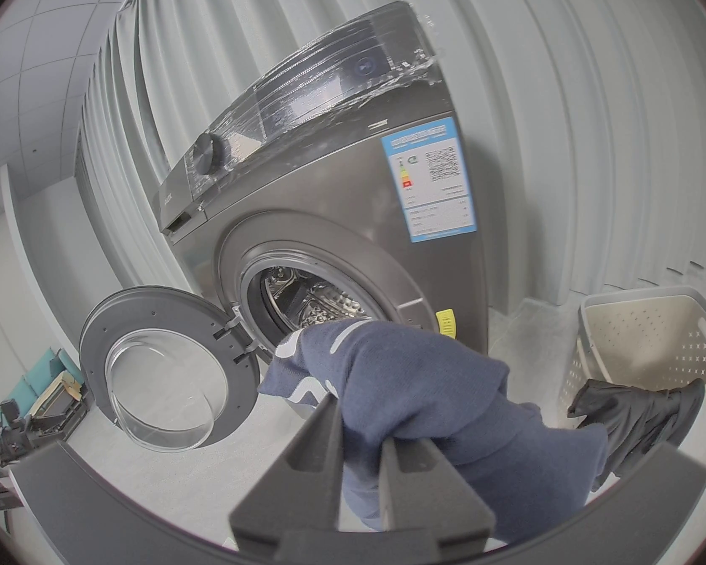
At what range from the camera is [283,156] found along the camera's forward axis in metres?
0.22

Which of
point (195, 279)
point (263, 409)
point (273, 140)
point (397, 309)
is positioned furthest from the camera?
point (263, 409)

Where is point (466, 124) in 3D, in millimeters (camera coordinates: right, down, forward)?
(361, -500, 546)

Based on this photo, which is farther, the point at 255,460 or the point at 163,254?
the point at 163,254

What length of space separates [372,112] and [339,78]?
0.150 feet

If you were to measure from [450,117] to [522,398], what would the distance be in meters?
0.75

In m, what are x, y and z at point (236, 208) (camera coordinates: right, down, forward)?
(-0.170, -0.106, 0.286)

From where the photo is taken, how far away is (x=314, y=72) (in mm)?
157

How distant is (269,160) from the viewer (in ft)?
0.74

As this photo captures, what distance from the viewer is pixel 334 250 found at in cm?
28.1

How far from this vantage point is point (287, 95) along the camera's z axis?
17.6 centimetres

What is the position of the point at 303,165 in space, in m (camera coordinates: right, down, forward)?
(-0.055, -0.128, 0.218)

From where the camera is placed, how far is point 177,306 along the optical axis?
376 millimetres

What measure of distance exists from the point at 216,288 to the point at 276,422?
62.2 centimetres

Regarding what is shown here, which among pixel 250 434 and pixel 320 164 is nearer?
pixel 320 164

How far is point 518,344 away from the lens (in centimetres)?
67.8

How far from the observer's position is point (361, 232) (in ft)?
0.80

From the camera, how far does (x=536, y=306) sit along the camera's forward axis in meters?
0.78

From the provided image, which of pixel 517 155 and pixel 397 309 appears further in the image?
pixel 517 155

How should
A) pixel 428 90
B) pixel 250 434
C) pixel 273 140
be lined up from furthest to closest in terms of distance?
1. pixel 250 434
2. pixel 273 140
3. pixel 428 90

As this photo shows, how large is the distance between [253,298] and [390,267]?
0.32 metres

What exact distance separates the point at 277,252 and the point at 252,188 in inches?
3.87

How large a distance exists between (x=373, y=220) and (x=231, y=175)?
0.20 meters
